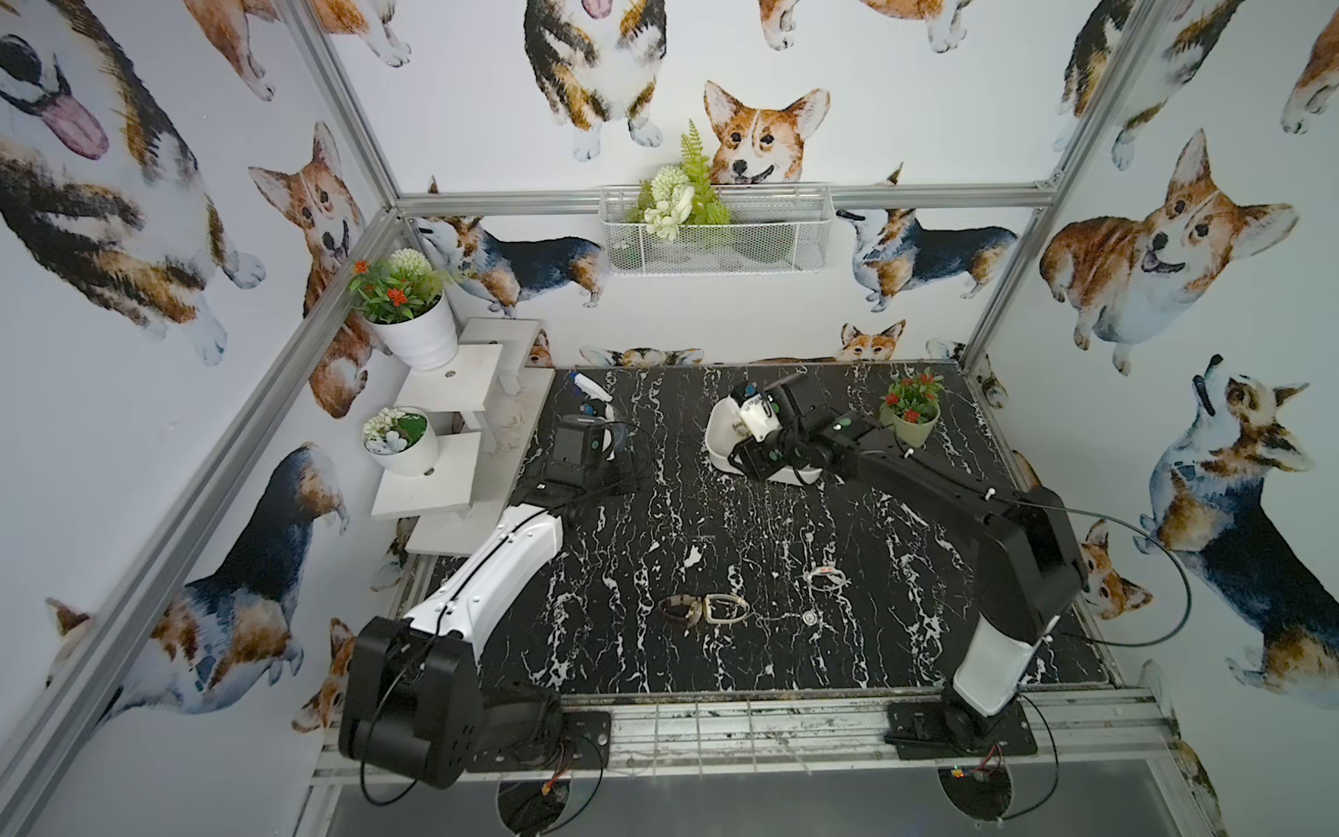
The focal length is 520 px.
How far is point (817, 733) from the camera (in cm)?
77.1
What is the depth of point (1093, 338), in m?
0.906
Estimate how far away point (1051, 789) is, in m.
0.713
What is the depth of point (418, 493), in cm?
84.2
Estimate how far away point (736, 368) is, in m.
1.252
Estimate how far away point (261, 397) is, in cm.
63.2
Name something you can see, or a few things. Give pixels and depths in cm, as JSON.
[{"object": "white pink band watch", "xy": [820, 578], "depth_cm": 91.0}, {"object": "green pot red flowers", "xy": [910, 407], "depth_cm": 100.9}, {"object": "large white flower pot", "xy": [405, 296], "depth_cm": 82.1}, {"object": "white stepped shelf", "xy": [455, 506], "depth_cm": 82.7}, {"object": "green fern white flowers", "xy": [674, 197], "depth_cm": 80.9}, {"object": "small white flower pot", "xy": [403, 440], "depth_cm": 80.9}]
